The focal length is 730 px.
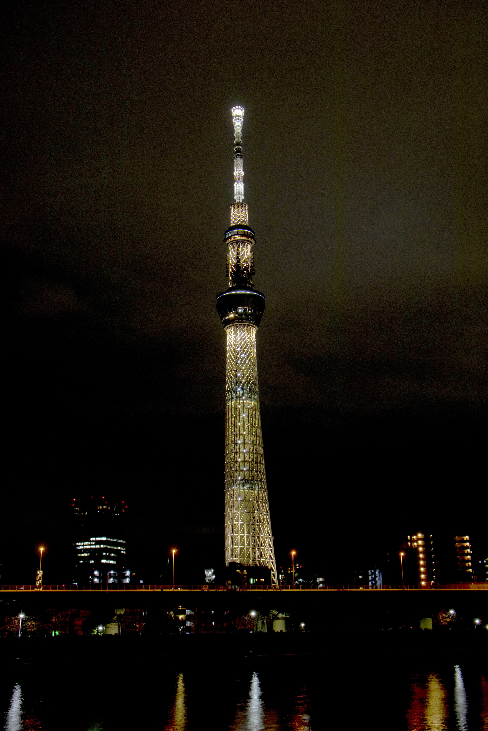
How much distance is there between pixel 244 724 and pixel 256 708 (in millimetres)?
6707

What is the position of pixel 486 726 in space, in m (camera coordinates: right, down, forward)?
(16.73, 24.94, 50.56)

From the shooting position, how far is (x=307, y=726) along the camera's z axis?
1984 inches

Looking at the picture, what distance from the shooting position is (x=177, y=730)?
49.8 metres

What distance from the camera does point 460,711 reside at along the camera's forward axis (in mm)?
56250

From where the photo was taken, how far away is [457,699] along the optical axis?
2438 inches

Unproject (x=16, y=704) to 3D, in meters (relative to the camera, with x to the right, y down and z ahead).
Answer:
(-18.80, 28.08, 60.66)

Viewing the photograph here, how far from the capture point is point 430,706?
58.4m

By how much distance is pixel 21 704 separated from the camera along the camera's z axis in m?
60.3

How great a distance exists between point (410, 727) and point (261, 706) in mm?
13437

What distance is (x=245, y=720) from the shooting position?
53062 mm

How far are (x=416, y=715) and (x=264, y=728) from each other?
12546 mm

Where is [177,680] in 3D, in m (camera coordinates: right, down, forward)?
(-6.84, 32.59, 75.69)

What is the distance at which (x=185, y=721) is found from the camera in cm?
5306

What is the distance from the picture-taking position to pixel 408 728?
49781 mm
